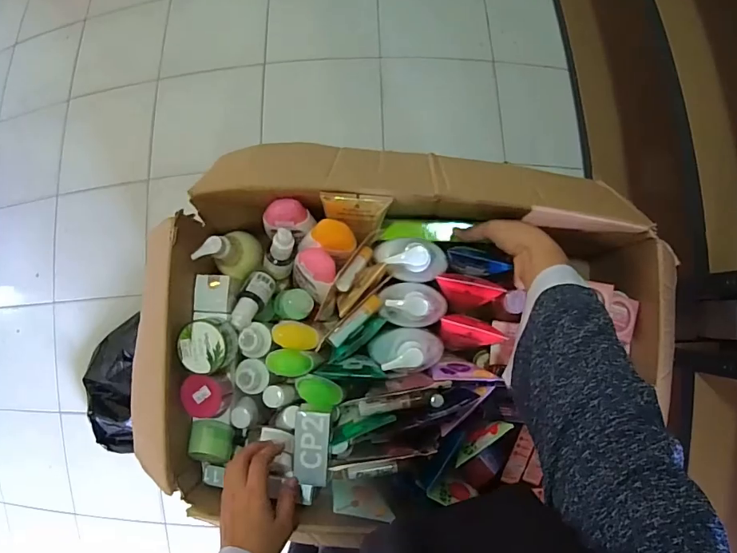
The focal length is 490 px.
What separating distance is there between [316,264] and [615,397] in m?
0.340

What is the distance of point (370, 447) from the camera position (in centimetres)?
53.0

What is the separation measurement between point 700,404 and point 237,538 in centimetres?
76.0

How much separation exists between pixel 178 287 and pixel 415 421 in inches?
11.70

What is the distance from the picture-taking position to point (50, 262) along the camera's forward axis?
45.01 inches

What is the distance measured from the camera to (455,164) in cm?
61.2

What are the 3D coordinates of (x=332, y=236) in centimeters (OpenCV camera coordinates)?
(-3.9, -4.3, 53.4)

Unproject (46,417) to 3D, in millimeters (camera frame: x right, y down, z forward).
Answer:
(-898, 360, 1112)

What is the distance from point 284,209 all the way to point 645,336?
0.447 metres

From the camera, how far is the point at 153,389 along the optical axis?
1.674 ft

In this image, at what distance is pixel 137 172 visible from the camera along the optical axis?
3.825 ft

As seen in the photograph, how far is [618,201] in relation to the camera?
55.7 cm

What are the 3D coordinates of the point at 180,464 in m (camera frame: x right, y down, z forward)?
(-0.216, 0.209, 0.502)

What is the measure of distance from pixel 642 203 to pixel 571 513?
1156 mm

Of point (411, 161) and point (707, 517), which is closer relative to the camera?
point (707, 517)

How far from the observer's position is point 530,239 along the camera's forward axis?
48.2 centimetres

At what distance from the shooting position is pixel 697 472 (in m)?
0.685

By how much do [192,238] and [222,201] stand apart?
5.7cm

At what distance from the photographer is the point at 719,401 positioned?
0.678 m
